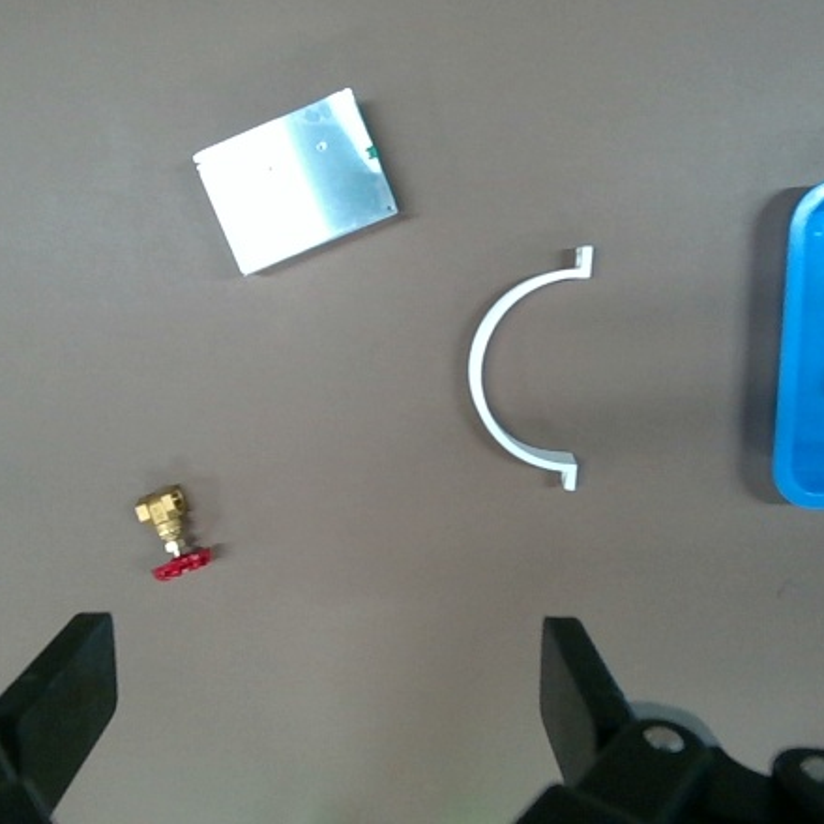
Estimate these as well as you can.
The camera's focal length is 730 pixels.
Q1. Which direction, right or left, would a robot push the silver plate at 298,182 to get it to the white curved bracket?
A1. right

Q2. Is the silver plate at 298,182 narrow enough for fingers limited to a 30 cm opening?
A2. yes

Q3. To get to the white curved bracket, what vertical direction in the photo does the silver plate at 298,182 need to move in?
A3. down

